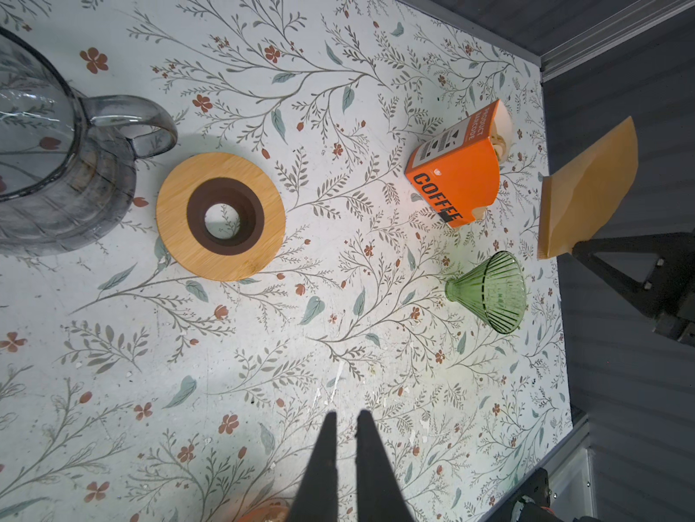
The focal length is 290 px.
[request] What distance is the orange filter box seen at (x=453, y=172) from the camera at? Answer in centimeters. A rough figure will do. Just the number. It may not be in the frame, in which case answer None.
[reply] 34
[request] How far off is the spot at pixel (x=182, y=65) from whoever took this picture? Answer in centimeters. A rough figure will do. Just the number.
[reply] 25
